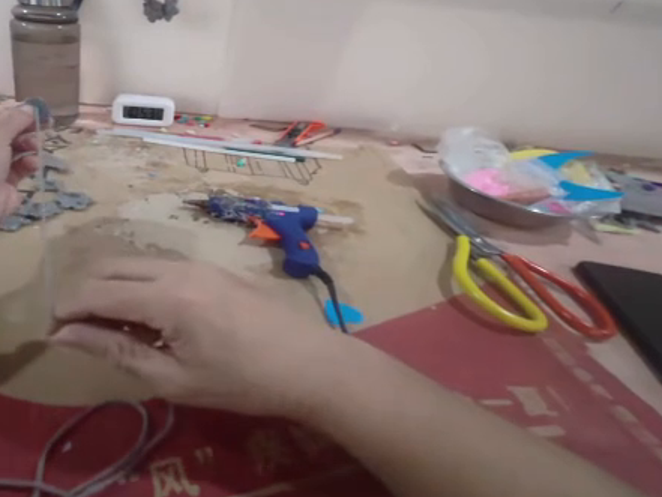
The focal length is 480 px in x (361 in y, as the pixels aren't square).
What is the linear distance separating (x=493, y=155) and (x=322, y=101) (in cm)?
24.6

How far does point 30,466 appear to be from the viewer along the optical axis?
229 millimetres

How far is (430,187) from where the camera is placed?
2.074 ft

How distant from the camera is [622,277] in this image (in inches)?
21.55

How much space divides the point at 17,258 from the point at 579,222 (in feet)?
1.954

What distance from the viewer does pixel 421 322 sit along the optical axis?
15.75 inches

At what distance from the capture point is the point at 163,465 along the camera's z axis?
9.96 inches

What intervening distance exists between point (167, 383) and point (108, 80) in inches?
23.76

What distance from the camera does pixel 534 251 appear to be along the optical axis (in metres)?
0.557

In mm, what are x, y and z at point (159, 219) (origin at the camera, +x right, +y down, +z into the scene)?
(-153, -30, 417)

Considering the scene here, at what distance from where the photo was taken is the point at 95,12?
0.492 meters

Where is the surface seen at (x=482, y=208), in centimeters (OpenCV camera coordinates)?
(16.5, -6.7, 61.6)

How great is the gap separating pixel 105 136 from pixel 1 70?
24.5 cm

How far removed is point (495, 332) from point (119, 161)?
395 millimetres

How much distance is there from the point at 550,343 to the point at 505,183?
239mm

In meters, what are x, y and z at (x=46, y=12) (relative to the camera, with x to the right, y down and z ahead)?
(-0.316, -0.350, 0.421)

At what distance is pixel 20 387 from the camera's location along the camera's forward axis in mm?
254

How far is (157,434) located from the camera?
26.1cm
